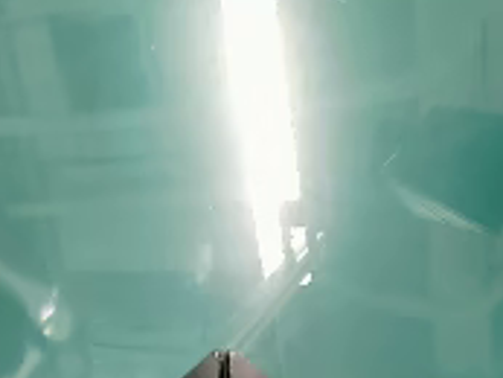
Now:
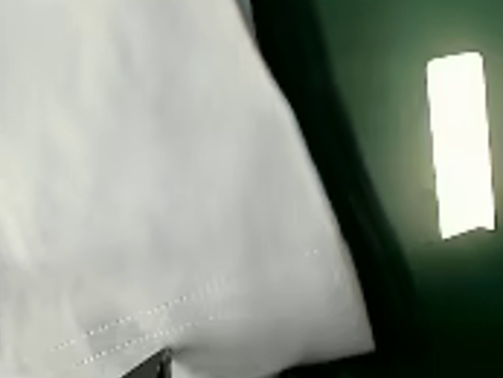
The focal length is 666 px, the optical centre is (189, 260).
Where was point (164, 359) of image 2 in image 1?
on the gripper
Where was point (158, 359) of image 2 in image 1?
on the gripper
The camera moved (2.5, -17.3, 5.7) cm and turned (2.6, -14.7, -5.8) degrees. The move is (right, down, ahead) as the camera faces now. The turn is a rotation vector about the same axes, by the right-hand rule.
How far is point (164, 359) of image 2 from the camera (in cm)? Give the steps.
Match in image 1: it moves with the camera, so can't triangulate
Depth by eye ≈ 16.2 cm
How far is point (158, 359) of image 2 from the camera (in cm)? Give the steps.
Match in image 1: it moves with the camera, so can't triangulate
Depth by eye ≈ 16.0 cm
